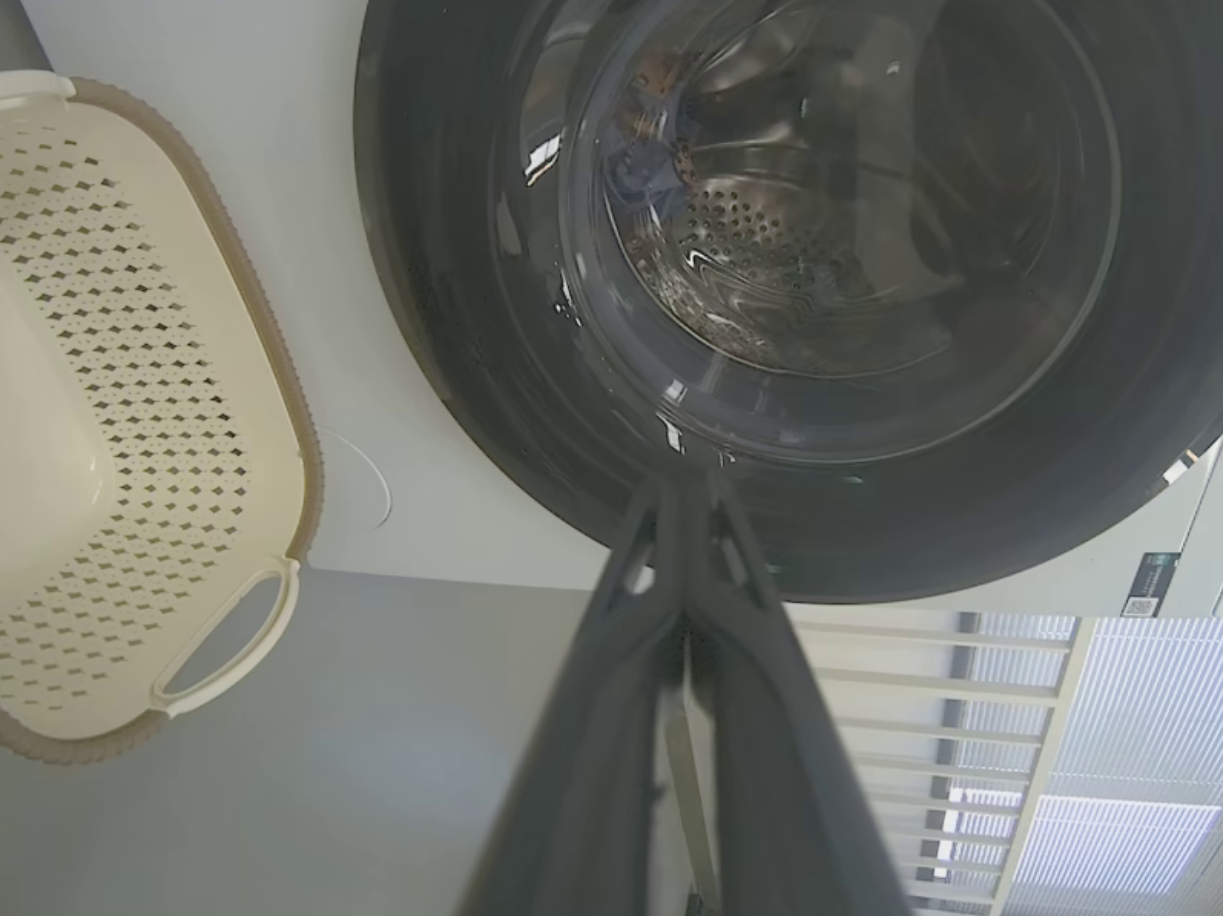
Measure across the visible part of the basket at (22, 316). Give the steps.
Physical size ≈ 28.3 cm
Edge pixels: (22, 72), (22, 754)
Size in the image = 754 - 72 = 682 px
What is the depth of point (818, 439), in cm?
46.0
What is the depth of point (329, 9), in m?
0.374
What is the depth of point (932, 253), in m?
0.409
